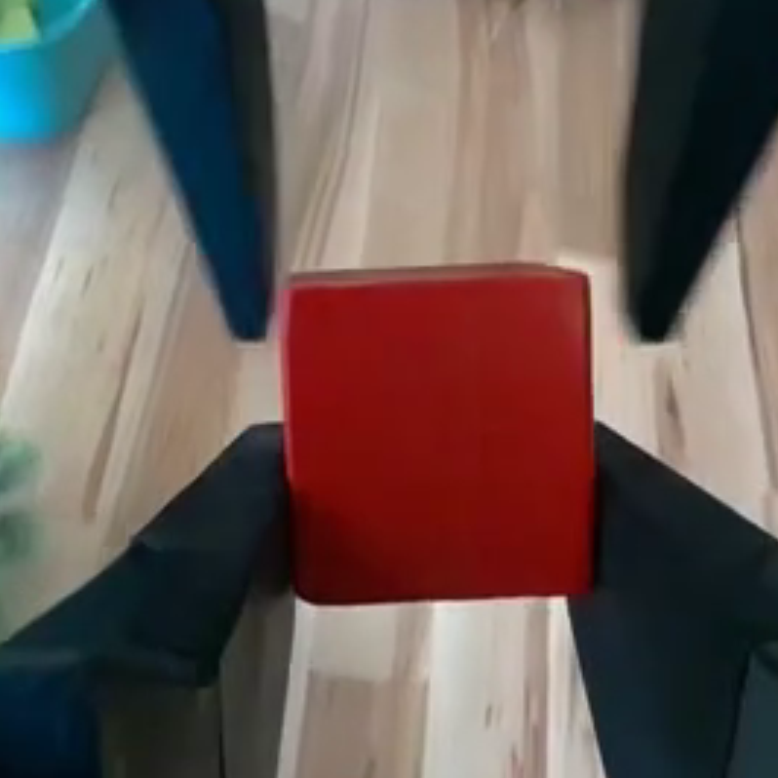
I'm wondering whether the red block located at <437, 355> is less wide than 0.041 m.
A: Yes
B: No
A: Yes

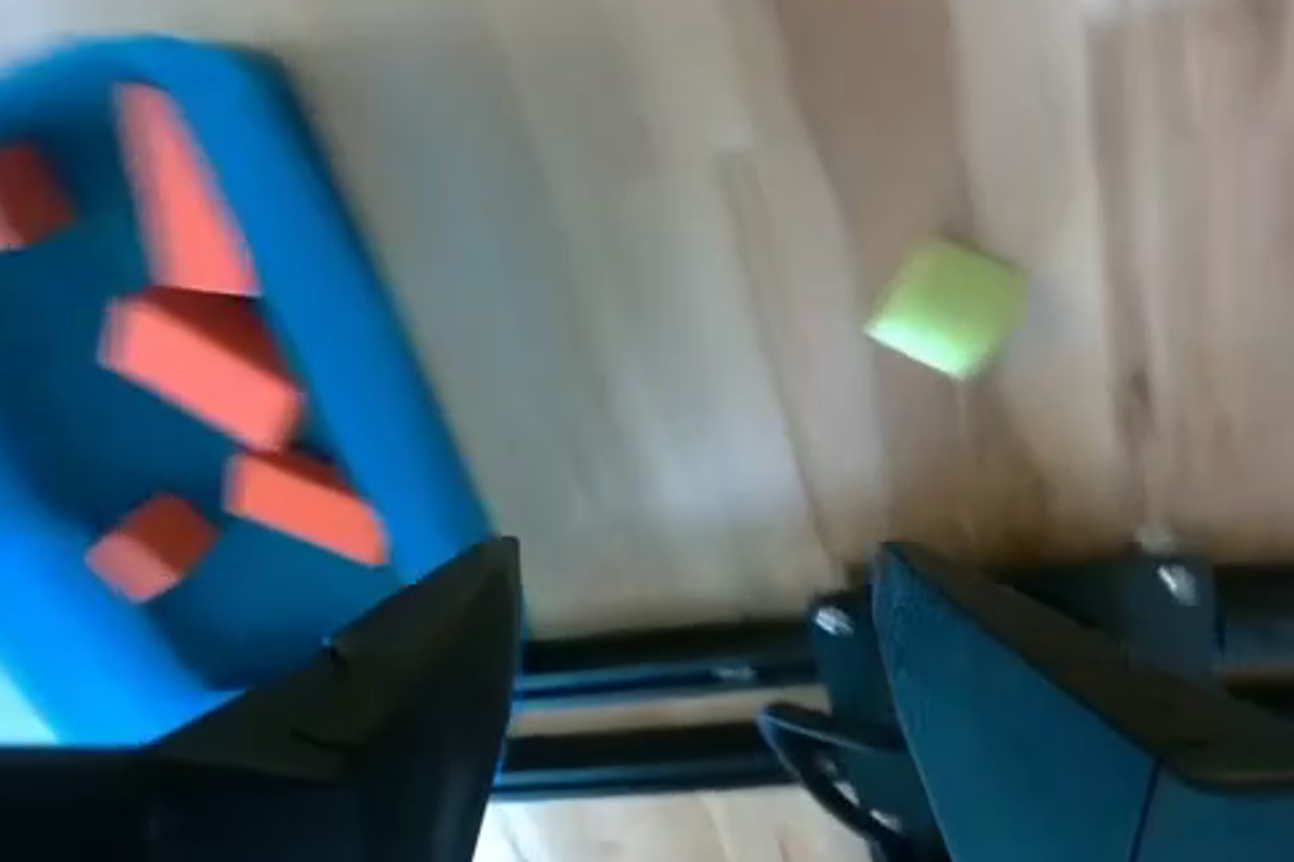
I'm wondering whether the yellow-green block located at <945, 316> is less wide than 0.02 m.
A: Yes
B: No
B: No

